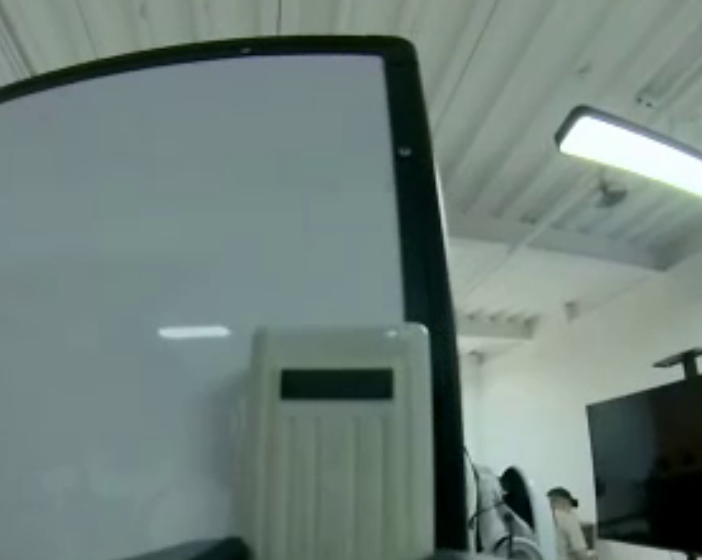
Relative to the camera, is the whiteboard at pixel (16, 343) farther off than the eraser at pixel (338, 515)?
Yes
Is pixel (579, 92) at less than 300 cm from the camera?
Yes
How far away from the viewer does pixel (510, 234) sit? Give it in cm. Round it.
252 cm or so.
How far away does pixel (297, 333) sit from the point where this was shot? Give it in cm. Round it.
Depth: 11 cm.
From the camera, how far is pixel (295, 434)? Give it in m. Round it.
Somewhere near 0.10 m.
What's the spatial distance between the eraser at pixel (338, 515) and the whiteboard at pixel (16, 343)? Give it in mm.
roughly 176 mm
